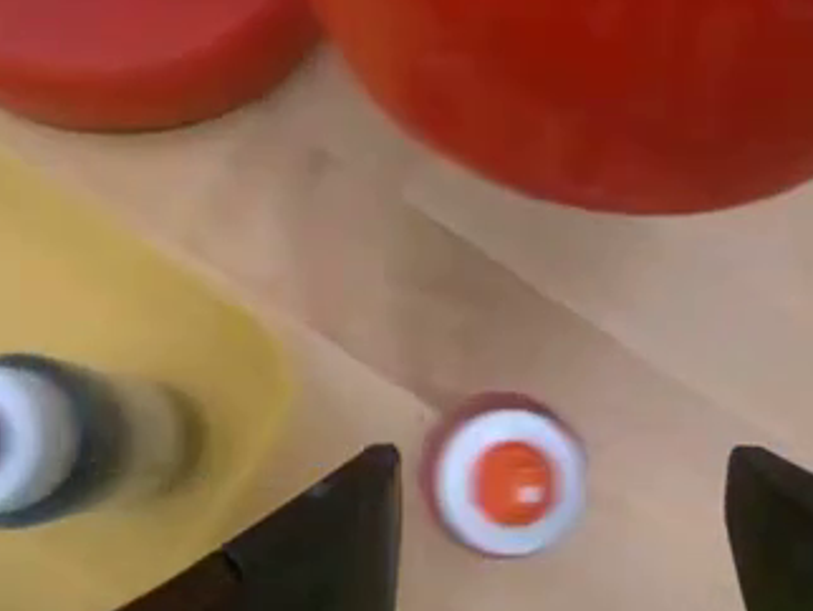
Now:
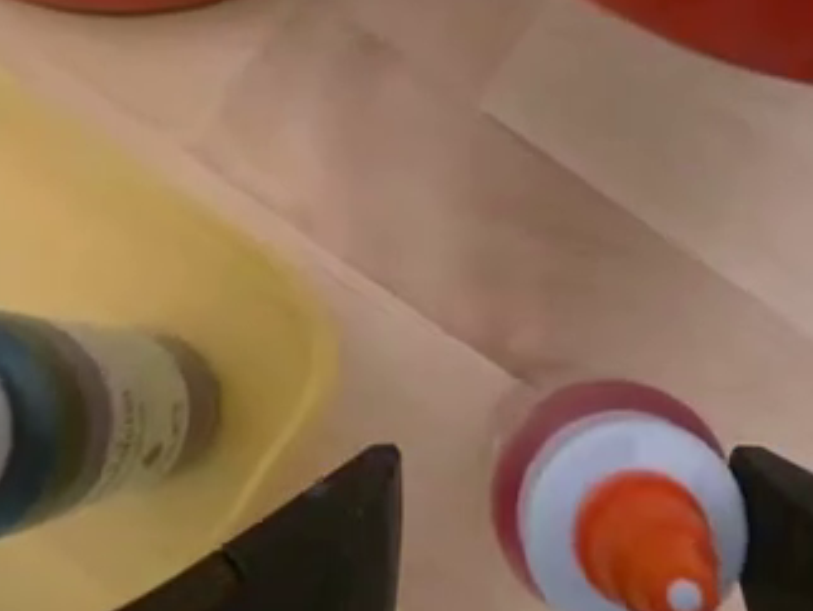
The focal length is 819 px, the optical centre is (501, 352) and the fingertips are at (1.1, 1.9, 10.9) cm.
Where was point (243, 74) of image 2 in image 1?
[219, 178]
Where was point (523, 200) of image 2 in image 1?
[440, 272]
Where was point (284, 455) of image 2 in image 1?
[257, 468]
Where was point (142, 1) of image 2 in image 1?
[134, 122]
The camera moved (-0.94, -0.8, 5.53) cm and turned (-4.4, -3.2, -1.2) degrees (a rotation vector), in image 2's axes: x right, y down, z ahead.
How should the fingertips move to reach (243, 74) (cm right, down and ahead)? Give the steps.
Match in image 1: (219, 178)
Lens distortion: small
With the camera's turn undone = (219, 178) rotated by (4.4, 3.2, 1.2) degrees = (269, 109)
Shift in y = 109 - 74 = 35 px
Pixels from centre = 109 - 352 = -243 px
Depth = (focal length * move down - pixels from centre * move ahead) / shift = (819 * (-0.8) - (-243) * 5.53) / 35 = (-655.2 - (-1343.79)) / 35 = 688.59 / 35 = 19.7 cm
Right of the camera = (x - centre x) * depth / focal length = (243 - 501) * 19.7 / 819 = -6.2 cm
Down from the camera = (y - centre y) * depth / focal length = (74 - 352) * 19.7 / 819 = -6.7 cm
Offset = (right, down, depth) - fingertips = (-6.2, -6.7, 19.7) - (1.1, 1.9, 10.9) = (-7.3, -8.6, 8.8) cm
Is that point where the fingertips would close? no
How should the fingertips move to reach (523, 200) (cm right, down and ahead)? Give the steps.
Match in image 1: (440, 272)
Lens distortion: small
With the camera's turn undone = (440, 272) rotated by (4.4, 3.2, 1.2) degrees = (488, 207)
Shift in x = 488 - 523 = -35 px
Pixels from centre = 488 - 501 = -13 px
Depth = (focal length * move right - pixels from centre * move ahead) / shift = (819 * (-0.94) - (-13) * 5.53) / (-35) = (-769.86 - (-71.89)) / (-35) = -697.97 / (-35) = 19.9 cm
Right of the camera = (x - centre x) * depth / focal length = (523 - 501) * 19.9 / 819 = 0.5 cm
Down from the camera = (y - centre y) * depth / focal length = (200 - 352) * 19.9 / 819 = -3.7 cm
Offset = (right, down, depth) - fingertips = (0.5, -3.7, 19.9) - (1.1, 1.9, 10.9) = (-0.6, -5.6, 9.0) cm
Is that point where the fingertips would close? no
